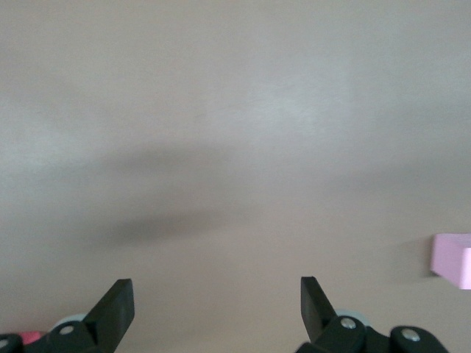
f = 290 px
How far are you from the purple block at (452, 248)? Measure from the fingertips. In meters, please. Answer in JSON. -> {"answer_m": 0.415}
